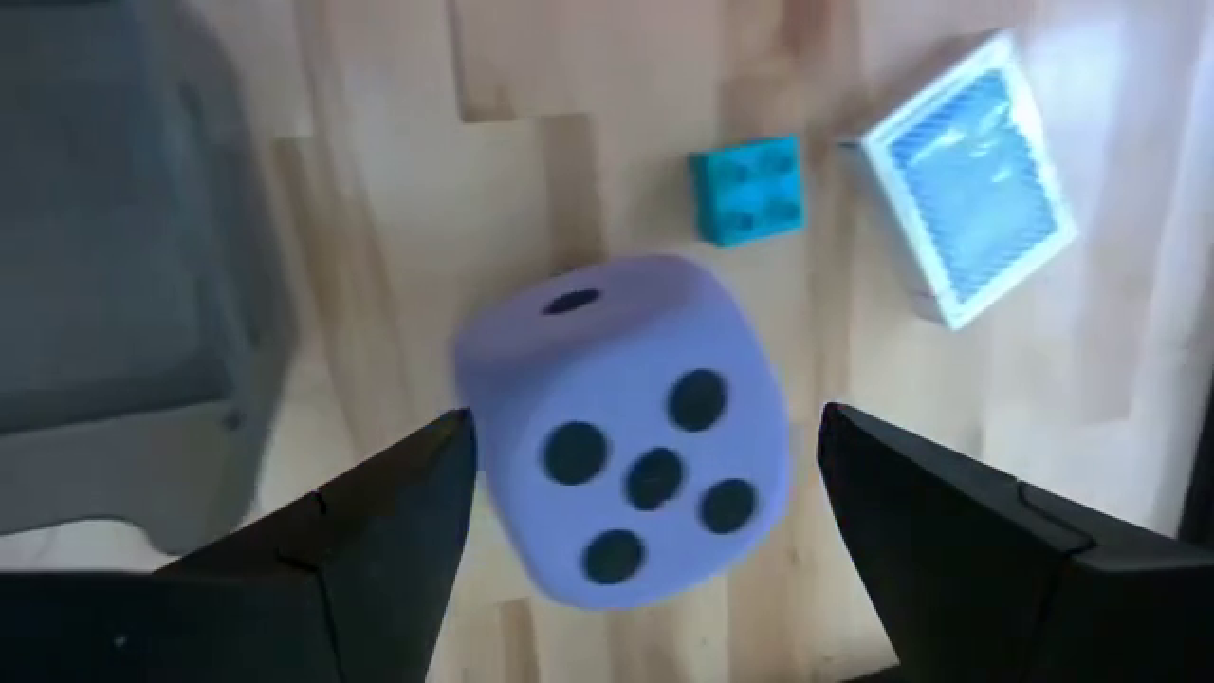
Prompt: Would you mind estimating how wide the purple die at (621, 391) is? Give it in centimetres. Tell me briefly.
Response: Around 7.6 centimeters, I'd say.

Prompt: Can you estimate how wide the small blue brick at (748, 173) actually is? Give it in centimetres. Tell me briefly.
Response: Best guess: 3.6 centimeters.

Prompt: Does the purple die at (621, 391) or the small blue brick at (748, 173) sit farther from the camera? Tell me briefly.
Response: The small blue brick lies farther out.

